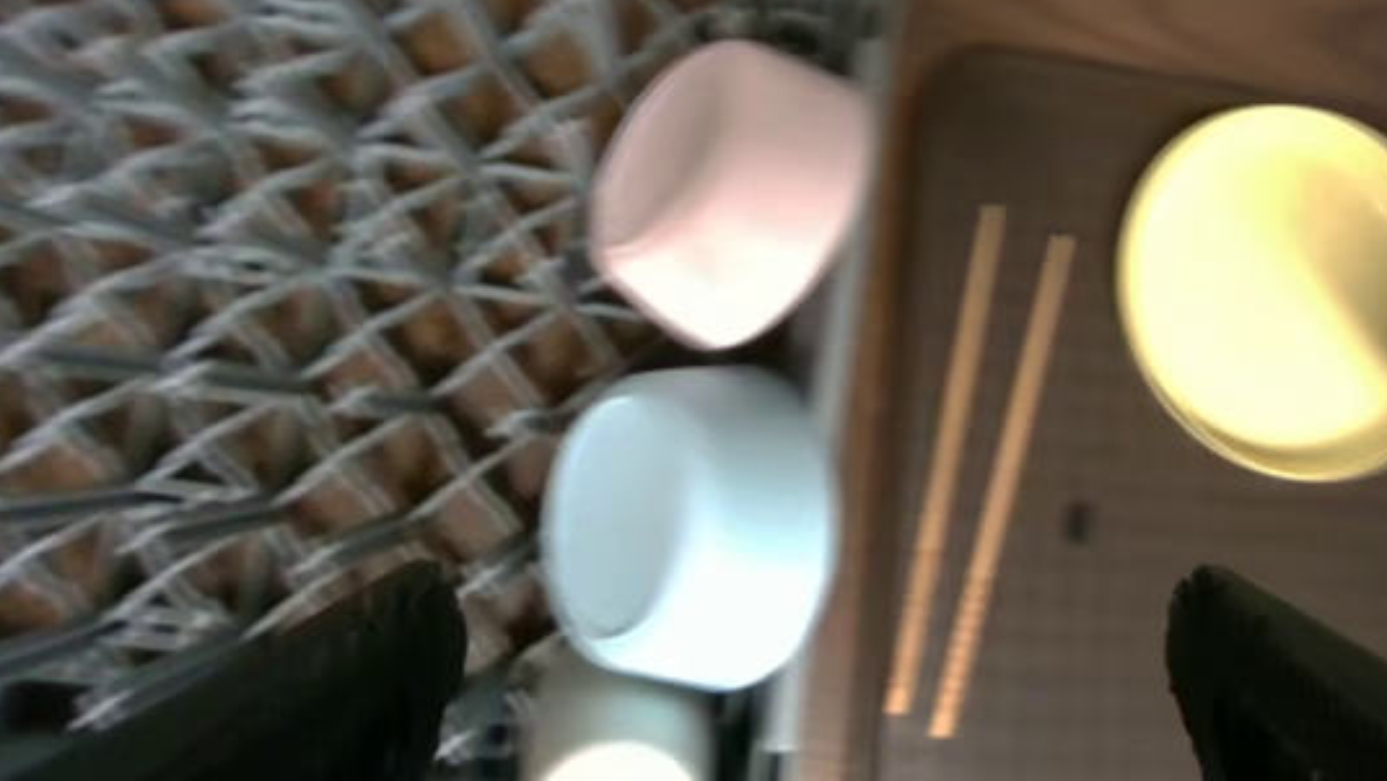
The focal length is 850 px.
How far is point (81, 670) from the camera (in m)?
0.33
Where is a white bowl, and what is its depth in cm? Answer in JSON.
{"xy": [690, 512], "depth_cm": 26.0}
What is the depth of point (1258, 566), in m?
0.41
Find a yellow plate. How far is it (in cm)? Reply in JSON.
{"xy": [1297, 297], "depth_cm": 42.5}
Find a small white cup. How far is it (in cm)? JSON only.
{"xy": [732, 180], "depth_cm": 27.3}
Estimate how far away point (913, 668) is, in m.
0.38
